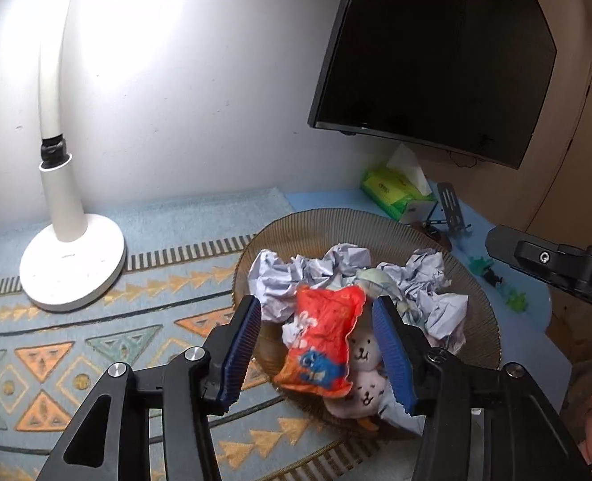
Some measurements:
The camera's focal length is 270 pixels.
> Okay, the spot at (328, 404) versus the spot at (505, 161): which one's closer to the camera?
spot at (328, 404)
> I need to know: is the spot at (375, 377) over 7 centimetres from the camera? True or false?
true
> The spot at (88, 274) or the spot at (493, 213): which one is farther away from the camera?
spot at (493, 213)
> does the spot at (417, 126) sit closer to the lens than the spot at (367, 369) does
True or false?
false
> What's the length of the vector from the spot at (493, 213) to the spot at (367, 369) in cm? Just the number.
134.7
